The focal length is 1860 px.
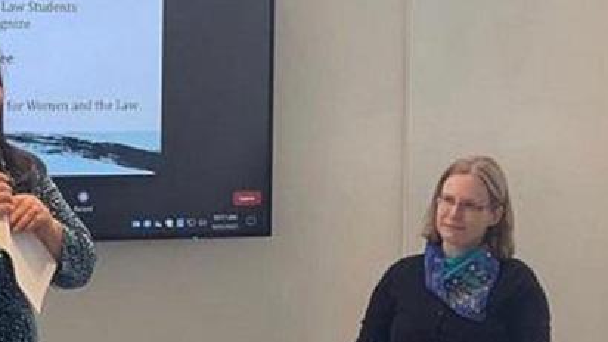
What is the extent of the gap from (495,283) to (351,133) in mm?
1029

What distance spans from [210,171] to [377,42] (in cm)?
69

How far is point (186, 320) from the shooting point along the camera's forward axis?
537cm

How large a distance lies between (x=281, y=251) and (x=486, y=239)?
2.98 feet

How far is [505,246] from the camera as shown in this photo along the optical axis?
472 cm

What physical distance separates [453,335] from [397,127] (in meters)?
1.13

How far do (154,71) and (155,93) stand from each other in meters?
0.06

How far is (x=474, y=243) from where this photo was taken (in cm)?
472

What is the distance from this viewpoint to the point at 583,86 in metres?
5.83

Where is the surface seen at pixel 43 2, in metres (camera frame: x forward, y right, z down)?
(4.99, -0.70, -0.46)

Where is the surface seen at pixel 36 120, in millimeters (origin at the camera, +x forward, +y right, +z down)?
(5013, -724, -139)

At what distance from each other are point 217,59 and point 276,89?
0.87ft

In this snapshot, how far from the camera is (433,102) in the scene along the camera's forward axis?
5.63 metres

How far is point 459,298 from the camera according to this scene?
4.65 meters

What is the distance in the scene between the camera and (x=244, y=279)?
214 inches

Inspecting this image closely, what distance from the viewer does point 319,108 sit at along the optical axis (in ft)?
18.0

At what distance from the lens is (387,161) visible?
18.4 feet

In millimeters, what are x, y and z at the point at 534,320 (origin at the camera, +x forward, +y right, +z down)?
(4616, 565, 368)
